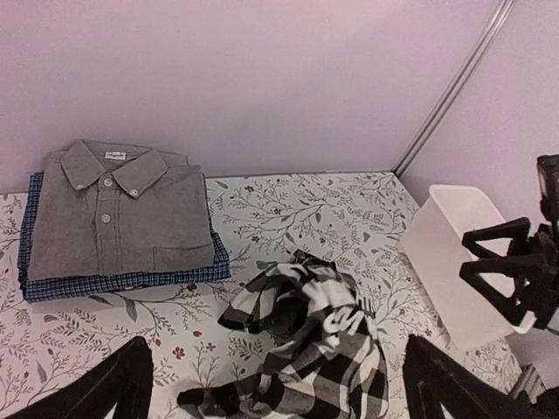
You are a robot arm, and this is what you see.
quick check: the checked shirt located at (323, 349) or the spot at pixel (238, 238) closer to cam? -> The checked shirt located at (323, 349).
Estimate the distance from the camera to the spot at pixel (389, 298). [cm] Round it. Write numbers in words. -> Fifty-three centimetres.
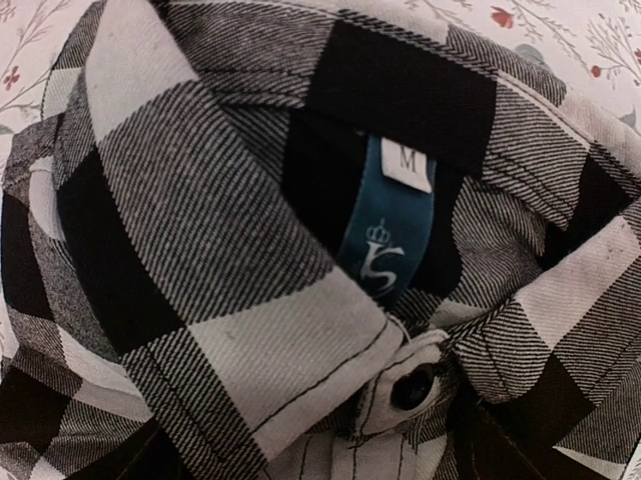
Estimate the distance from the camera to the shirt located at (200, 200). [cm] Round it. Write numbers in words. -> Six centimetres.
